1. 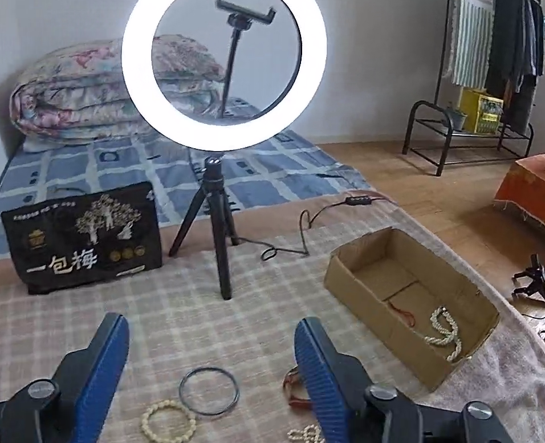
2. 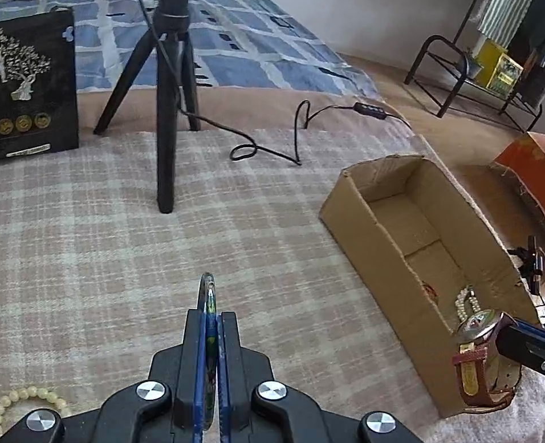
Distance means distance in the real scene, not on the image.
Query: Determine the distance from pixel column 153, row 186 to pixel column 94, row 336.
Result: 6.3 in.
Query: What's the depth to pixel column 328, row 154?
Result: 17.7 in.
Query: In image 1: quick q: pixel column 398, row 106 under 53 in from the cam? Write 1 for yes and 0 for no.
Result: 0
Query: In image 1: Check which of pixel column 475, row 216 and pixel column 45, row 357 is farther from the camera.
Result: Pixel column 475, row 216.
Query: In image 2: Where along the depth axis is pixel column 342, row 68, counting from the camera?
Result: 29.4 in.
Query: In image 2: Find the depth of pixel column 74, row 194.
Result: 11.2 in.
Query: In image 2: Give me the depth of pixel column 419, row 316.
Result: 10.7 in.
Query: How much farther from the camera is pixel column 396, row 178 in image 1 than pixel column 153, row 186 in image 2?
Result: 57.8 in.
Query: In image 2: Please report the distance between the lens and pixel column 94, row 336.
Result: 8.5 in.
